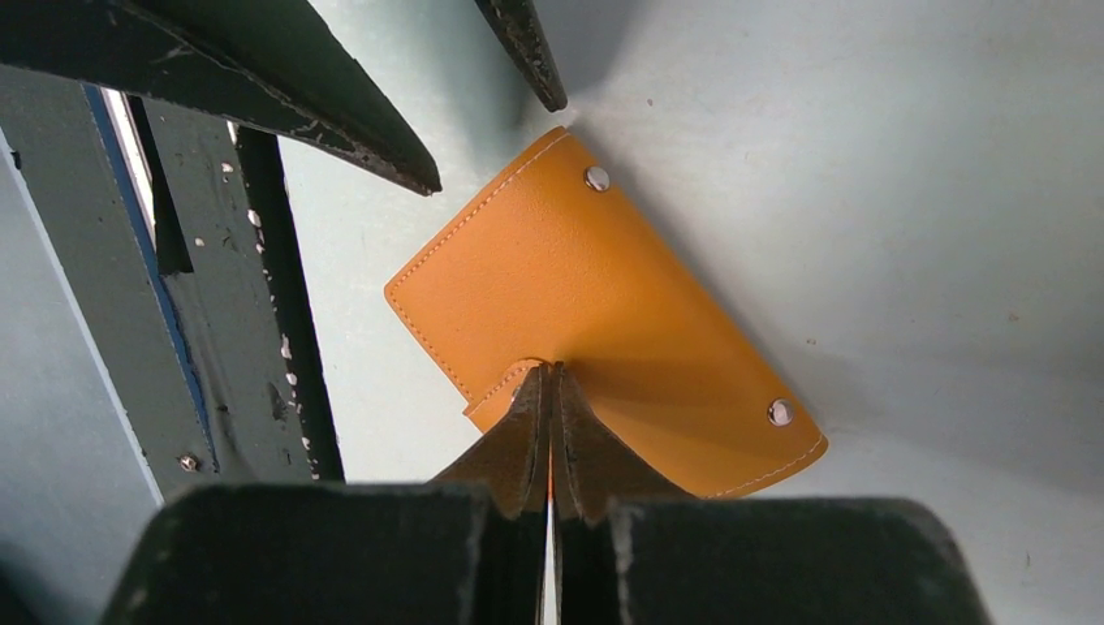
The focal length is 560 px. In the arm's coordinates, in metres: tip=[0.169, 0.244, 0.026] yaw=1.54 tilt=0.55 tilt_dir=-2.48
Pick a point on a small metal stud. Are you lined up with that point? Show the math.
Small metal stud: at (595, 176)
Where the gripper would land: (573, 343)
Offset right in the image: about 0.007 m
Offset up in the image: about 0.051 m
Image right, in the arm's axes = (cos(yaw), sin(yaw)) = (cos(1.54), sin(1.54)) = (0.031, 1.000)
Image up, in the arm's axes = (-sin(yaw), cos(yaw)) = (-1.000, 0.031)
Move = offset right * image right + offset up * image up = 0.007 * (0.031, 1.000) + 0.051 * (-1.000, 0.031) = (-0.051, 0.009) m
New position = tip + move = (0.169, 0.244) + (-0.051, 0.009) = (0.118, 0.253) m
Length of the move = sqrt((-0.051)^2 + 0.009^2) = 0.052 m
Lined up (within 0.02 m)? 0.052 >= 0.02, so no
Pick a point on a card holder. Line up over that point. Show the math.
Card holder: at (546, 280)
Where the gripper would land: (573, 343)
Offset right in the image: about -0.003 m
Offset up in the image: about 0.026 m
Image right, in the arm's axes = (cos(yaw), sin(yaw)) = (cos(1.54), sin(1.54)) = (0.031, 1.000)
Image up, in the arm's axes = (-sin(yaw), cos(yaw)) = (-1.000, 0.031)
Move = offset right * image right + offset up * image up = -0.003 * (0.031, 1.000) + 0.026 * (-1.000, 0.031) = (-0.026, -0.002) m
New position = tip + move = (0.169, 0.244) + (-0.026, -0.002) = (0.143, 0.242) m
Length of the move = sqrt((-0.026)^2 + (-0.002)^2) = 0.026 m
Lined up before moving (within 0.02 m)? 0.026 >= 0.02, so no
